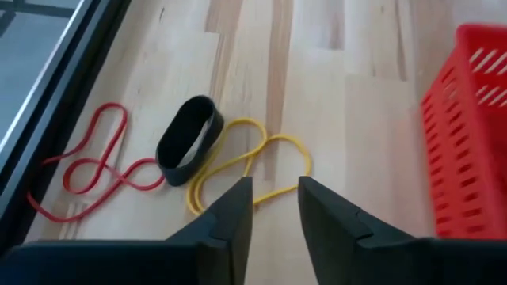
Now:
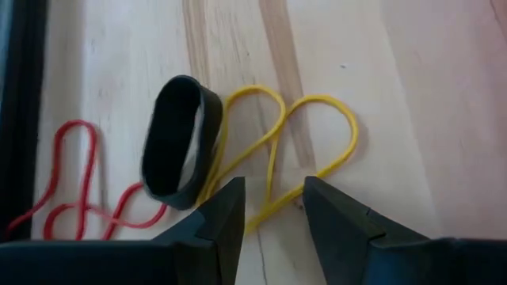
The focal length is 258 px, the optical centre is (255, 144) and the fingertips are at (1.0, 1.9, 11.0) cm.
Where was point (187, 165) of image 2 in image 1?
[187, 156]
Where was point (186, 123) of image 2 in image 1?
[196, 127]
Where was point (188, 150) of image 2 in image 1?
[191, 147]
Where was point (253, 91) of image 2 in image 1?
[246, 122]
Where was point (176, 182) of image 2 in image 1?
[177, 163]
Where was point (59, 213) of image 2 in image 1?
[80, 164]
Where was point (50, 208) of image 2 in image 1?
[74, 159]
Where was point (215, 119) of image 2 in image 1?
[215, 132]
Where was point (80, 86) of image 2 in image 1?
[126, 82]
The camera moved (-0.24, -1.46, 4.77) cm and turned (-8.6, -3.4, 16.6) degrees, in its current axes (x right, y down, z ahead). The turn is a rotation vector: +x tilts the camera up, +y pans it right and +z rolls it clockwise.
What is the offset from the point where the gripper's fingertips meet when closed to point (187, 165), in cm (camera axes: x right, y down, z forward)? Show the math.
Match in image 1: (187, 156)
Lens distortion: small
Corrected for the turn = (187, 156) rotated by (8.6, 3.4, -16.6) degrees = (204, 134)
Shift in y = 134 - 165 = -31 px
Pixels from centre = 134 - 144 = -10 px
Depth = (focal length * move down - pixels from centre * move ahead) / shift = (258 * (-1.46) - (-10) * 4.77) / (-31) = (-376.68 - (-47.7)) / (-31) = -328.98 / (-31) = 10.6 cm
Right of the camera = (x - centre x) * depth / focal length = (187 - 255) * 10.6 / 258 = -2.8 cm
Down from the camera = (y - centre y) * depth / focal length = (165 - 144) * 10.6 / 258 = 0.9 cm
Offset = (right, down, depth) - fingertips = (-2.8, 0.9, 10.6) - (1.0, 1.9, 11.0) = (-3.8, -1.0, -0.4) cm
Would the fingertips close on that exact spot? maybe
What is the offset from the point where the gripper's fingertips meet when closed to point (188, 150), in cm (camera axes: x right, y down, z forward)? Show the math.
Match in image 1: (191, 147)
Lens distortion: small
Corrected for the turn = (191, 147) rotated by (8.6, 3.4, -16.6) degrees = (205, 125)
Shift in y = 125 - 150 = -25 px
Pixels from centre = 125 - 144 = -19 px
Depth = (focal length * move down - pixels from centre * move ahead) / shift = (258 * (-1.46) - (-19) * 4.77) / (-25) = (-376.68 - (-90.63)) / (-25) = -286.05 / (-25) = 11.4 cm
Right of the camera = (x - centre x) * depth / focal length = (188 - 255) * 11.4 / 258 = -3.0 cm
Down from the camera = (y - centre y) * depth / focal length = (150 - 144) * 11.4 / 258 = 0.3 cm
Offset = (right, down, depth) - fingertips = (-3.0, 0.3, 11.4) - (1.0, 1.9, 11.0) = (-4.0, -1.6, 0.4) cm
Would the fingertips close on that exact spot? maybe
